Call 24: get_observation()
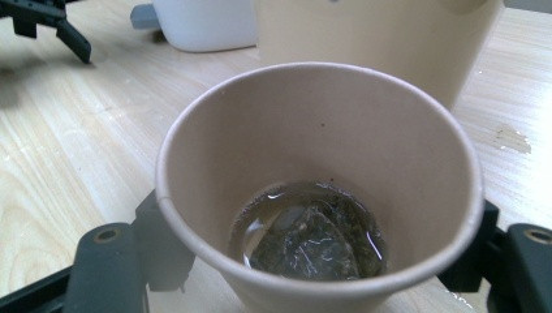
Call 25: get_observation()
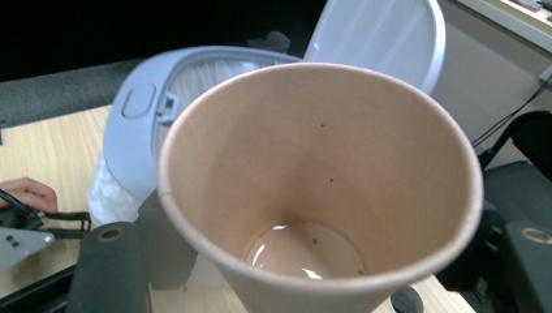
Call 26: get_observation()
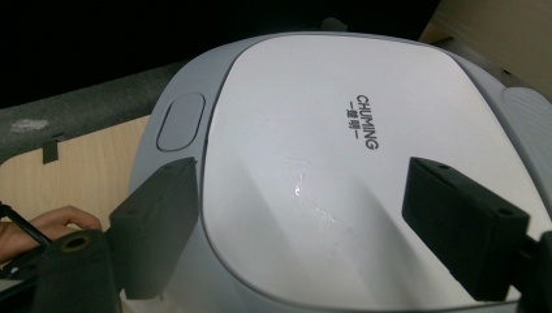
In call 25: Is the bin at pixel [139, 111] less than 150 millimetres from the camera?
Nope.
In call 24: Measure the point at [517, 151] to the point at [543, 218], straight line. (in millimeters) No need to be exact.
51 millimetres.
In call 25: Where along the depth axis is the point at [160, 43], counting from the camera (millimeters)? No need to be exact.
1491 millimetres.
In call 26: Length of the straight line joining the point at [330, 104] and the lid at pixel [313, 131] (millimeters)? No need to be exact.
22 millimetres.
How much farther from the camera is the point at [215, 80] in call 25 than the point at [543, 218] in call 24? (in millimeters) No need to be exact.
169 millimetres.
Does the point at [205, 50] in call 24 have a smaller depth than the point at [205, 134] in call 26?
Nope.
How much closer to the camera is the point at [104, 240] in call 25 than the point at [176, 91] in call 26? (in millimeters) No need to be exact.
100 millimetres.
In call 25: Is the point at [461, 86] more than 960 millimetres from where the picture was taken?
Yep.
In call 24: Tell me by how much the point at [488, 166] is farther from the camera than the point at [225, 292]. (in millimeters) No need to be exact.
44 millimetres.
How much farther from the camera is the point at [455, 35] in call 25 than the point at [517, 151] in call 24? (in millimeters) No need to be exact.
1135 millimetres.
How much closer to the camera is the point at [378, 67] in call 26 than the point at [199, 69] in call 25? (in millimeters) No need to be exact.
120 millimetres.
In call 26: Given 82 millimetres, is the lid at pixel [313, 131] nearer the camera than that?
Nope.
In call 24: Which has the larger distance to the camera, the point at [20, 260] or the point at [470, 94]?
The point at [470, 94].
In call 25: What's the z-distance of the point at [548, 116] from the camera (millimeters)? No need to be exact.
652 millimetres.
